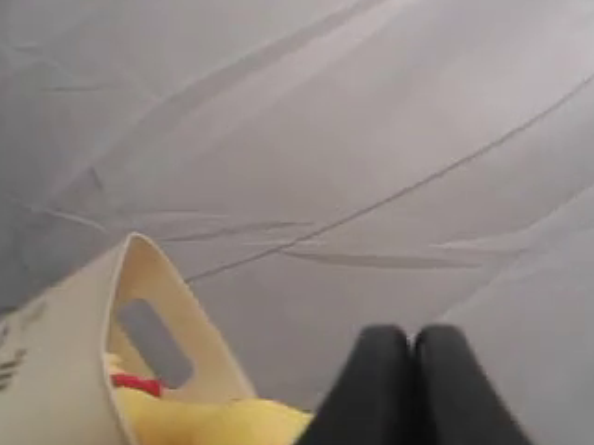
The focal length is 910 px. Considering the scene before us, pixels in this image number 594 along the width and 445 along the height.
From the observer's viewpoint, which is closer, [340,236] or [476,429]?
[476,429]

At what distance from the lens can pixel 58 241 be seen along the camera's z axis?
2.780ft

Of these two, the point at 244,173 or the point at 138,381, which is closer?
the point at 138,381

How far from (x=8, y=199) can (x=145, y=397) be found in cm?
44.8

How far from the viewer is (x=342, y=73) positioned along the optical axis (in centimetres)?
80.6

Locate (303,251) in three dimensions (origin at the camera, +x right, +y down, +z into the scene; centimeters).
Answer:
(0.6, 2.6, 84.9)

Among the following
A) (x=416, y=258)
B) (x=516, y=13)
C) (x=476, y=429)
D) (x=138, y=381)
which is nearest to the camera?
(x=476, y=429)

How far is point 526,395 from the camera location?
89.5 centimetres

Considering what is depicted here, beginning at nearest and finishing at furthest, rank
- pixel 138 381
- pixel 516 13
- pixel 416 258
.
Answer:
pixel 138 381, pixel 516 13, pixel 416 258

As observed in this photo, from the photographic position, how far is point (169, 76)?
808 mm

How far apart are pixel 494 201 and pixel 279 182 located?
20.1 cm

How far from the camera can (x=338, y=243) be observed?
0.848m

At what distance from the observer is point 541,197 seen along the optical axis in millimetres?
841

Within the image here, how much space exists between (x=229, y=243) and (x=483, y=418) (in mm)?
759

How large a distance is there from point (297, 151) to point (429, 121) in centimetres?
12.3

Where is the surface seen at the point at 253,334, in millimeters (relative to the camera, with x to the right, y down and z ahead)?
(-39, 103, 869)

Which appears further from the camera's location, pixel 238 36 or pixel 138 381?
pixel 238 36

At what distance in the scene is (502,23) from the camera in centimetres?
79.6

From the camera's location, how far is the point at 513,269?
33.83 inches

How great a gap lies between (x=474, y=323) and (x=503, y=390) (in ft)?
0.251

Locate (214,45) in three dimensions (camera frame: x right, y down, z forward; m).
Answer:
(-0.072, -0.154, 0.800)

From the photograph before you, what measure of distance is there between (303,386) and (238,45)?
1.068 ft

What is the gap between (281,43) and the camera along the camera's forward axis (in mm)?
798
